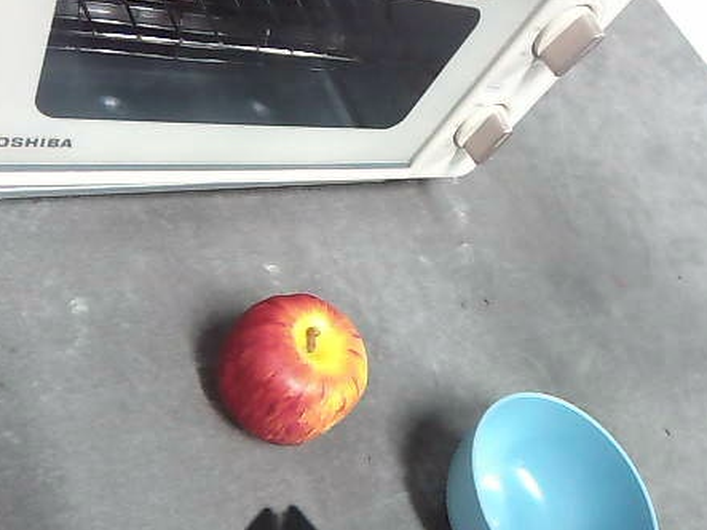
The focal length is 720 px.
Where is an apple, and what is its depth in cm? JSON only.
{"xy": [292, 371], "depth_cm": 34.3}
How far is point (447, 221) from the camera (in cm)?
54.7
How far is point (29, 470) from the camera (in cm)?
32.4
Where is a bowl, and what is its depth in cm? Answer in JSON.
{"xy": [551, 514], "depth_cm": 42.8}
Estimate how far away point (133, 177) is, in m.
0.393
